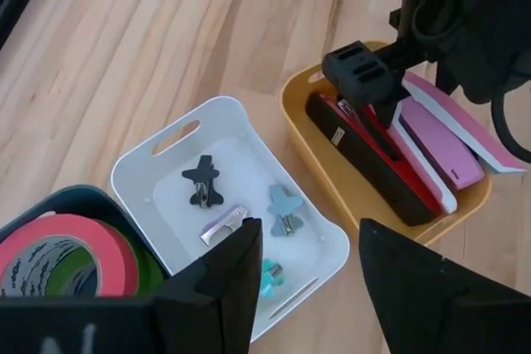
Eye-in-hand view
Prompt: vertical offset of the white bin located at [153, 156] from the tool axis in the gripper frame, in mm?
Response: down 30 mm

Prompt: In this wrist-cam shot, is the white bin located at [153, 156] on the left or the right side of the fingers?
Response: left

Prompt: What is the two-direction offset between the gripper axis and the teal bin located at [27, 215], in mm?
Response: left 228 mm, down 64 mm

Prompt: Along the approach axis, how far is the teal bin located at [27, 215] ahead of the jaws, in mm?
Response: approx. 143 mm

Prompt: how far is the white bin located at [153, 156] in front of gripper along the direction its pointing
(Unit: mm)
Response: approx. 204 mm

